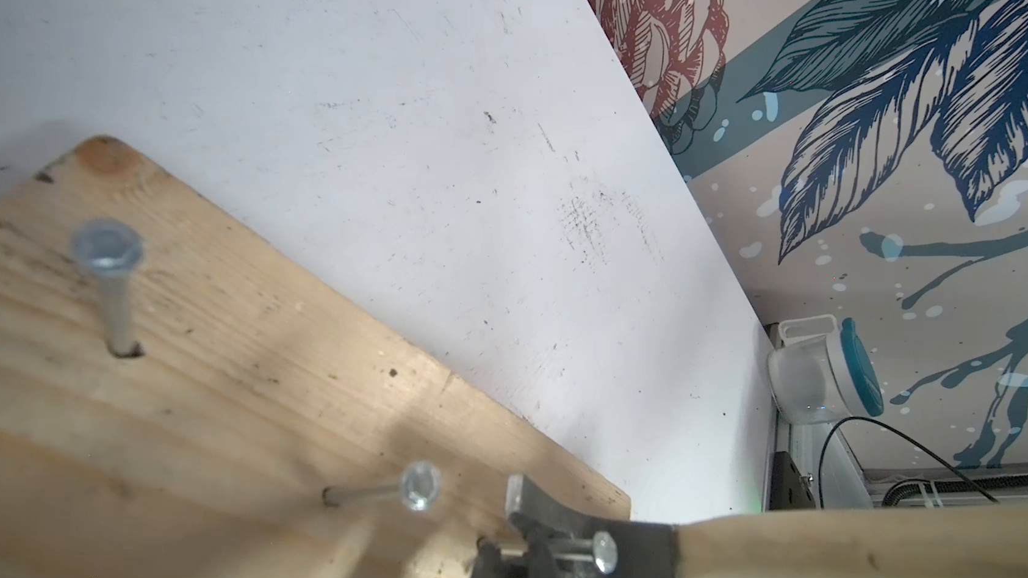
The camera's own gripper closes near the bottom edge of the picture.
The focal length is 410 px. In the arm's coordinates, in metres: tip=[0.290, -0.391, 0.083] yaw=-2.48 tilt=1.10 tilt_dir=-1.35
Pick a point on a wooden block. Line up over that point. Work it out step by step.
Wooden block: pixel (125, 481)
Going straight down, the gripper lands at: (449, 559)
Offset right in the picture ≈ -0.072 m
Offset up in the picture ≈ 0.013 m
Picture right, in the arm's axes = (cos(yaw), sin(yaw)) = (cos(-2.48), sin(-2.48)) = (-0.789, -0.614)
Picture up, in the arm's axes = (-sin(yaw), cos(yaw)) = (0.614, -0.789)
Move = offset right × picture right + offset up × picture up = -0.072 × (-0.789, -0.614) + 0.013 × (0.614, -0.789) = (0.065, 0.034) m
Goal = tip + move = (0.290, -0.391) + (0.065, 0.034) = (0.355, -0.357) m
Distance to move = √(0.065² + 0.034²) = 0.073 m
Already lined up (within 0.02 m)? 0.073 ≥ 0.02, so no
